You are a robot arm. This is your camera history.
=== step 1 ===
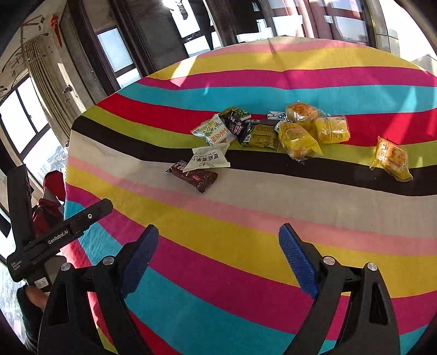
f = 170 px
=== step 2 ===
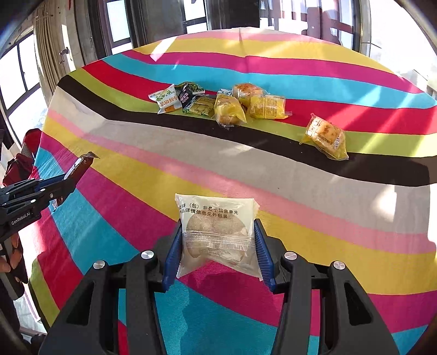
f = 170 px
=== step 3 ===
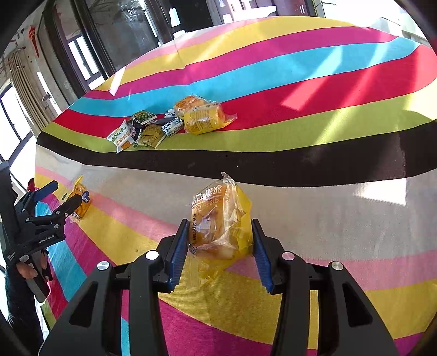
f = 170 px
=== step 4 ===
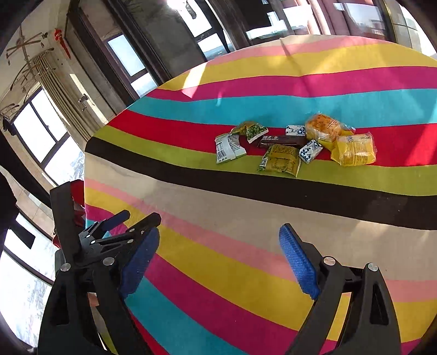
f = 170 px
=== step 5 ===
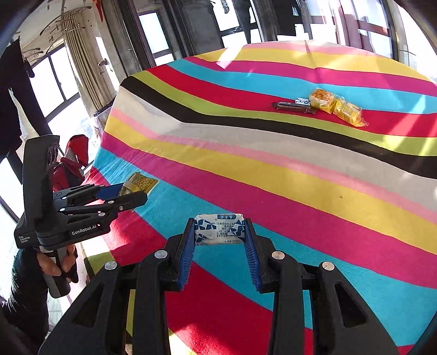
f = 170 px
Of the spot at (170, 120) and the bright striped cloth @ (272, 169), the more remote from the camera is the spot at (170, 120).
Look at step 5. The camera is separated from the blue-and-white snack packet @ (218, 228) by 115 millimeters.
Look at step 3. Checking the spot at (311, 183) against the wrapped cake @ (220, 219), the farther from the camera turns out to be the spot at (311, 183).
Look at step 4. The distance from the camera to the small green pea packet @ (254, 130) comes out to 288 millimeters.
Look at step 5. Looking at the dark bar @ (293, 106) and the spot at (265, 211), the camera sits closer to the spot at (265, 211).
